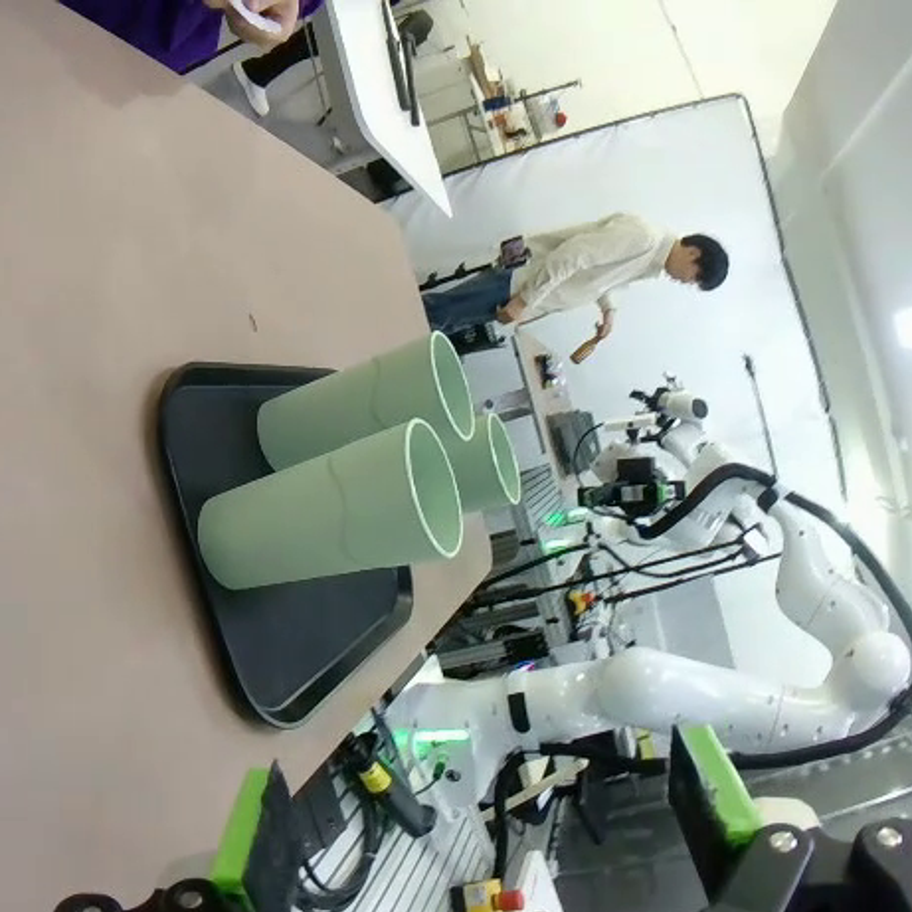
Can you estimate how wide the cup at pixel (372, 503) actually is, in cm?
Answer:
approximately 6.9 centimetres
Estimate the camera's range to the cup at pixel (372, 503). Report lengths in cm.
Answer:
approximately 39.3 centimetres
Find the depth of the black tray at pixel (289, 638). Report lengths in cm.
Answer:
approximately 51.2 centimetres
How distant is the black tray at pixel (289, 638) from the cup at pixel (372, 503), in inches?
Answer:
approximately 7.0 inches
